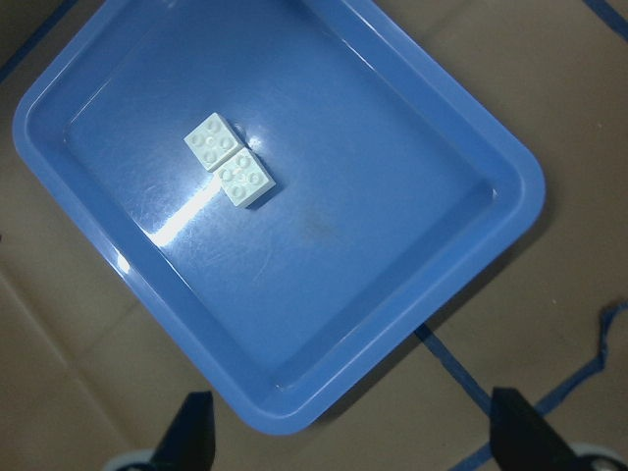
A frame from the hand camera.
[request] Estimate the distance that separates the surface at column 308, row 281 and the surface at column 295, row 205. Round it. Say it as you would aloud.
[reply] Six centimetres.
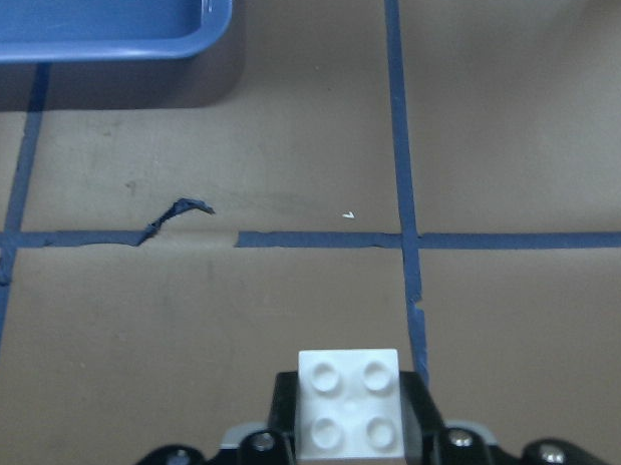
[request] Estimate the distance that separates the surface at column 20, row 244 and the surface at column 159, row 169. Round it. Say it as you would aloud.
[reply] Nine centimetres.
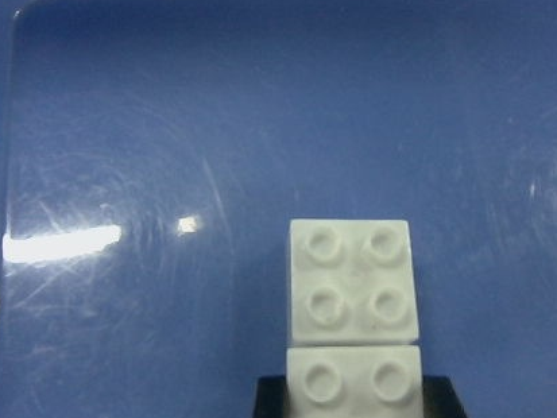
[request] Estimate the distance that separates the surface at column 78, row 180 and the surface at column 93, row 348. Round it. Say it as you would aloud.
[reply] Five centimetres.
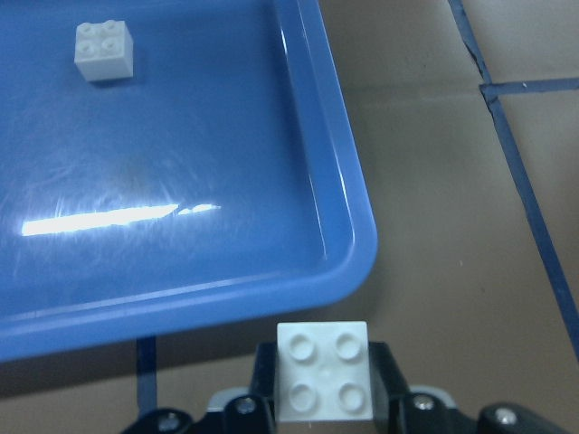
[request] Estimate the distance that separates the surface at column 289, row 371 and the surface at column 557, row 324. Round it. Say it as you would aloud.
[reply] Eighteen centimetres.
